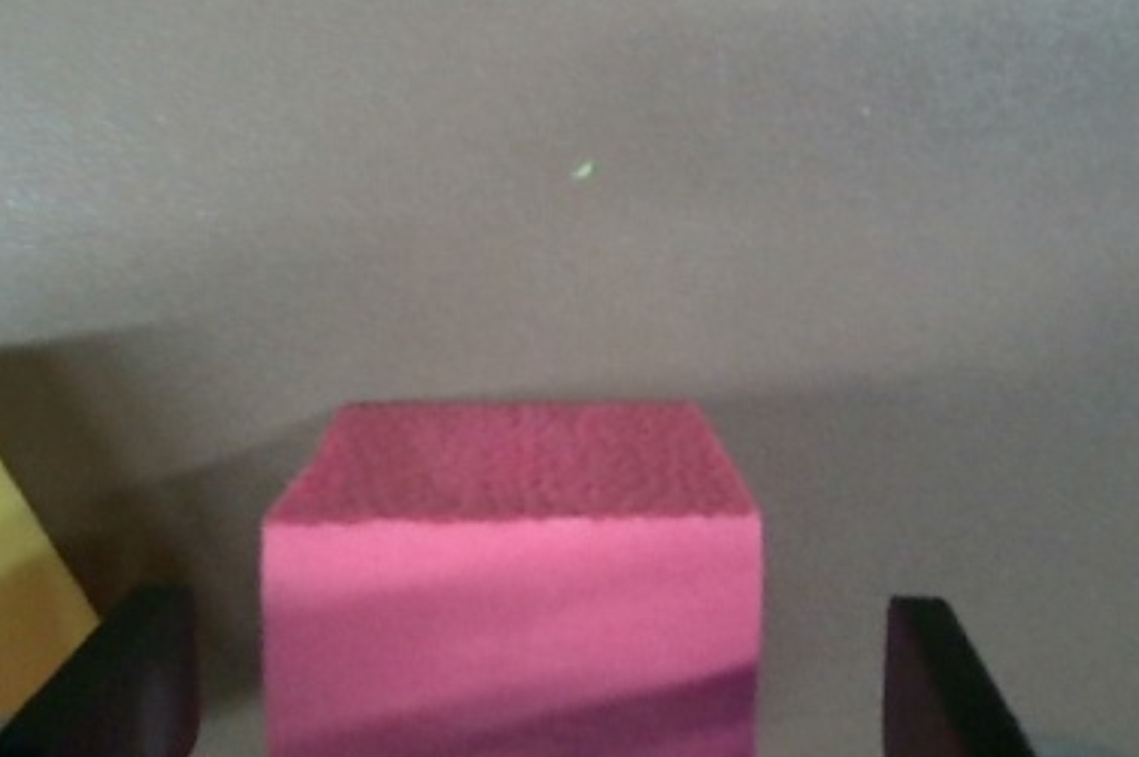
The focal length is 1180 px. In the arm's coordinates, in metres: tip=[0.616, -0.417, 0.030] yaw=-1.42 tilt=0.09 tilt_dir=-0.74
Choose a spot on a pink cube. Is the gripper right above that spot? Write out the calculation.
Pink cube: at (510, 673)
Going straight down, the gripper lands at: (541, 656)
Offset right in the picture ≈ -0.004 m
Offset up in the picture ≈ 0.009 m
Picture right, in the arm's axes = (cos(yaw), sin(yaw)) = (cos(-1.42), sin(-1.42)) = (0.150, -0.989)
Picture up, in the arm's axes = (-sin(yaw), cos(yaw)) = (0.989, 0.150)
Move = offset right · picture right + offset up · picture up = -0.004 · (0.150, -0.989) + 0.009 · (0.989, 0.150) = (0.008, 0.005) m
Goal = tip + move = (0.616, -0.417) + (0.008, 0.005) = (0.624, -0.412) m
Length of the move = √(0.008² + 0.005²) = 0.009 m
Lined up (within 0.02 m)? 0.009 < 0.02, so yes
